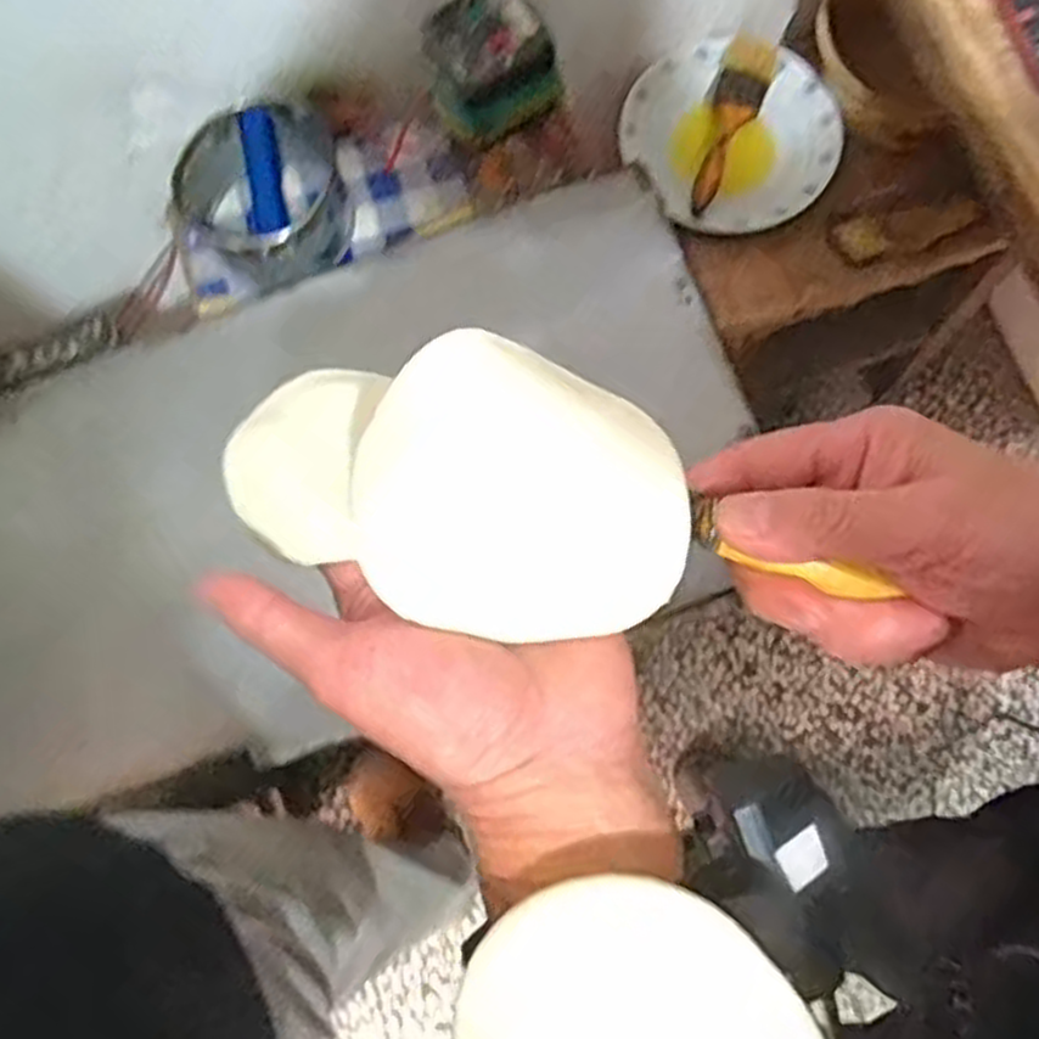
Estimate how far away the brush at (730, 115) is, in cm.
89.3
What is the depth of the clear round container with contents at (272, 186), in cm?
77.5
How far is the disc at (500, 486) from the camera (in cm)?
31.1
